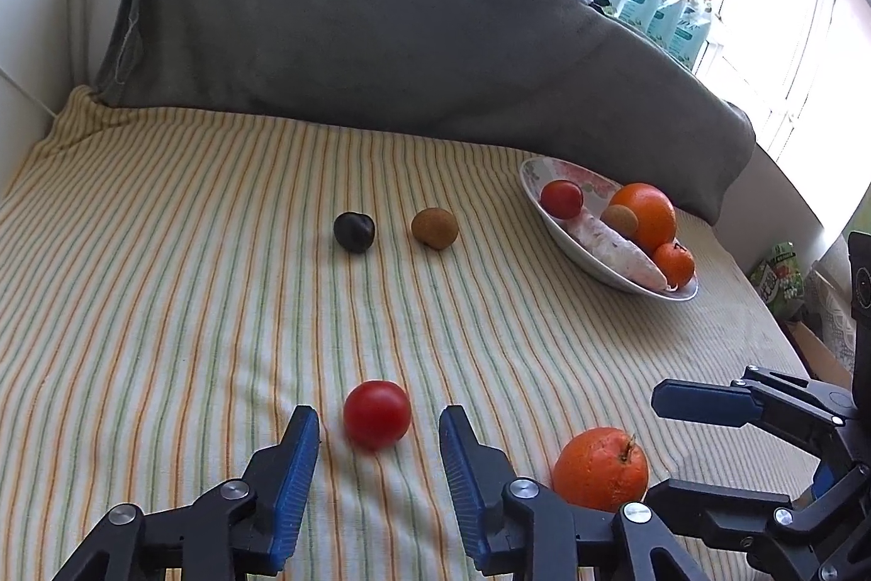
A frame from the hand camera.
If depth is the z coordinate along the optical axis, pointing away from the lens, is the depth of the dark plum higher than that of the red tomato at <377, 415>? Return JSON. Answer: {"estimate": "yes"}
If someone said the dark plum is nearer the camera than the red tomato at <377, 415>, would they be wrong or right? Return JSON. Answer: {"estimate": "wrong"}
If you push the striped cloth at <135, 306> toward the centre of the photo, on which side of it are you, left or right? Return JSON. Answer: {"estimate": "left"}
